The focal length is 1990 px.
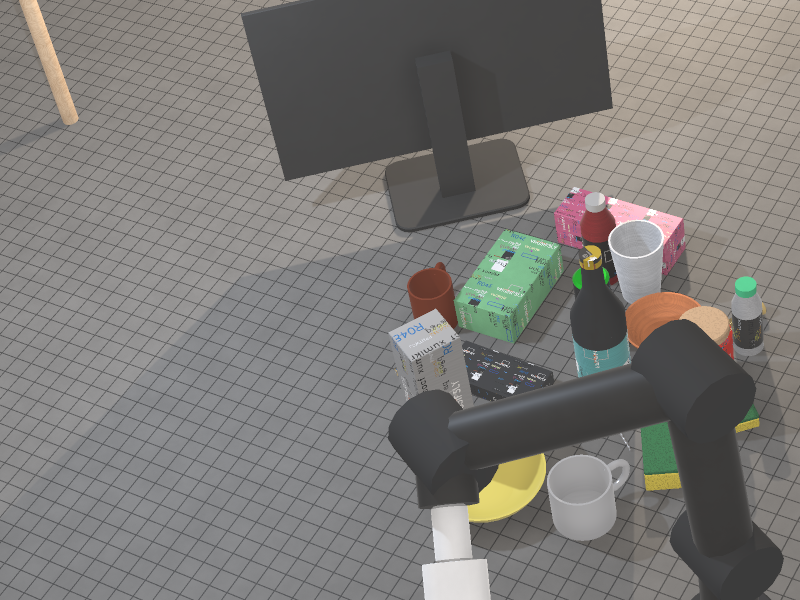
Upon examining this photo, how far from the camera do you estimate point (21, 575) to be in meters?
2.808

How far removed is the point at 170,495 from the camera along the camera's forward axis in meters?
2.868

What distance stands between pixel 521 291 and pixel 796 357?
0.413 metres

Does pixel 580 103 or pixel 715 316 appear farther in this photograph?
pixel 580 103

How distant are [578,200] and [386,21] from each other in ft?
1.335

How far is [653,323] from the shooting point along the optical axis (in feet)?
9.676

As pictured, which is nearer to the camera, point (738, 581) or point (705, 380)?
point (705, 380)

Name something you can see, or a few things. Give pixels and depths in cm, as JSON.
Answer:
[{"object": "sponge", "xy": [659, 458], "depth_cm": 272.1}, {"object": "mug", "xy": [433, 293], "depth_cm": 303.3}]

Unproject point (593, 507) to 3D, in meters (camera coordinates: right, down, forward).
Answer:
(0.258, 0.276, 2.648)

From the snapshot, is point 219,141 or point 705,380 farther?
point 219,141

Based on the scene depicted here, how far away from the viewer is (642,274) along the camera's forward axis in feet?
9.600

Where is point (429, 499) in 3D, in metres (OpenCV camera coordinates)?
(0.035, 0.234, 2.331)

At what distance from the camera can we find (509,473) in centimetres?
279.2

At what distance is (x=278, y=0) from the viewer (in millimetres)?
3672

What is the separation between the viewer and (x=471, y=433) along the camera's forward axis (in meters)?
2.305

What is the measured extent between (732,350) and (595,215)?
30.0cm

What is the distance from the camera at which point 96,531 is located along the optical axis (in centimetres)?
284.3

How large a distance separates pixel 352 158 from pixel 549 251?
1.204 ft
